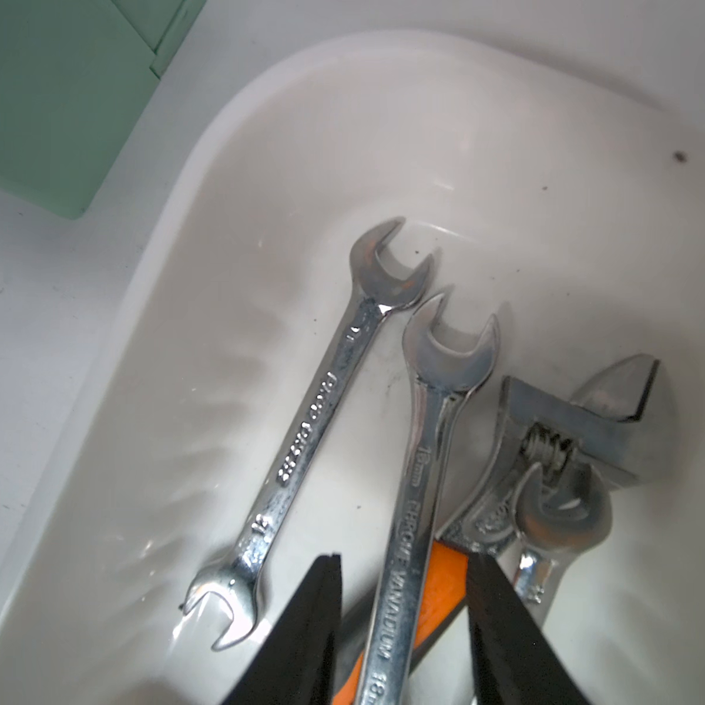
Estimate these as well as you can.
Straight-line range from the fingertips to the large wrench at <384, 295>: 84 mm.
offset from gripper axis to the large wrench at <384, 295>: Left by 5 mm / up by 41 mm.
